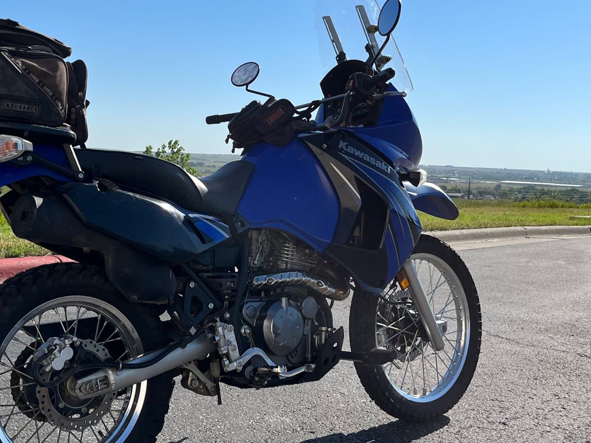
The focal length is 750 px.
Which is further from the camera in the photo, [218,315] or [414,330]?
[414,330]

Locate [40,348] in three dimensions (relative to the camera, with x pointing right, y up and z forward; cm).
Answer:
(-93, -46, 269)

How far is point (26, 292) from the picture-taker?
2577 mm

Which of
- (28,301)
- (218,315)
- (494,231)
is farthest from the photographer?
(494,231)

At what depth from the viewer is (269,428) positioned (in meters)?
3.67

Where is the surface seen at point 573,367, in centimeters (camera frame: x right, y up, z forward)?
(176, -93, 501)

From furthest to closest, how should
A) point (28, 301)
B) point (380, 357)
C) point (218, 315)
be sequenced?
point (380, 357), point (218, 315), point (28, 301)

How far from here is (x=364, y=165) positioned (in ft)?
11.9

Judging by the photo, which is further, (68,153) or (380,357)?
(380,357)

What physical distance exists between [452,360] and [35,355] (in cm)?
239

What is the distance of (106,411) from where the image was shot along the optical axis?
9.28ft

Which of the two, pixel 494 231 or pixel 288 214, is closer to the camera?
pixel 288 214

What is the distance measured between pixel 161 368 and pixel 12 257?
193 inches

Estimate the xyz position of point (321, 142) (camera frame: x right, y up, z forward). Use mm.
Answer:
(121, 370, 3519)

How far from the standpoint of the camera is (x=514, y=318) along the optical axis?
6493 mm

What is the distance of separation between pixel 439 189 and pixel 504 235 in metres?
10.5

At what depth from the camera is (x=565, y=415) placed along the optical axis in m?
4.07

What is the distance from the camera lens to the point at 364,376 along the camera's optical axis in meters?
3.81

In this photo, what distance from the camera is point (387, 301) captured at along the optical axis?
390 cm

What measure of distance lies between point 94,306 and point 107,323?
0.13 m

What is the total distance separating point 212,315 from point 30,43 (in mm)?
1270

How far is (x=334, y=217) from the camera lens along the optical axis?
343 centimetres

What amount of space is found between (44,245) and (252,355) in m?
0.93
